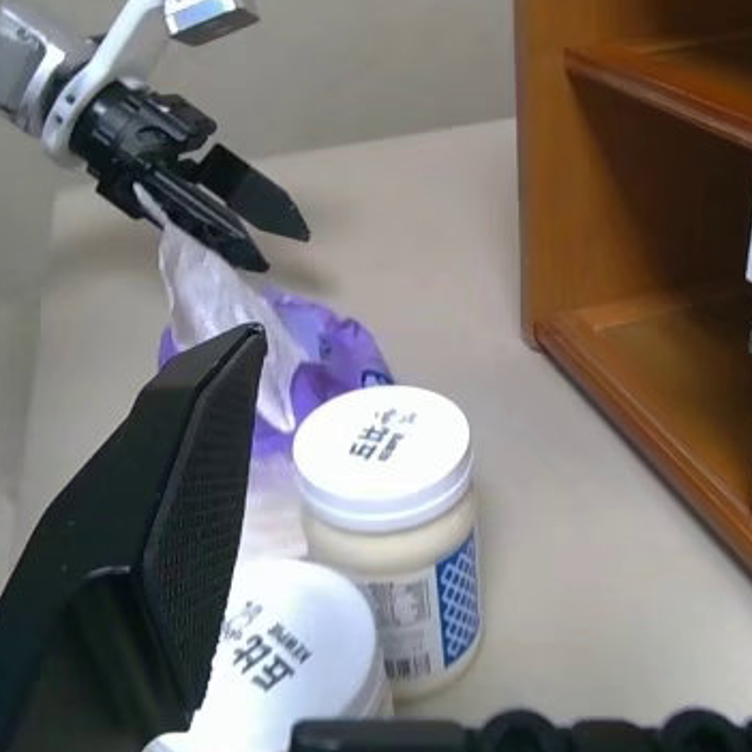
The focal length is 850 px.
In the real world, how wide is the bottle at 382,453?
about 0.051 metres

What is the maximum extent of the bottle at 382,453?
about 0.105 metres

How far is the bottle at 382,453 from me, looking through this camera?
about 0.261 metres

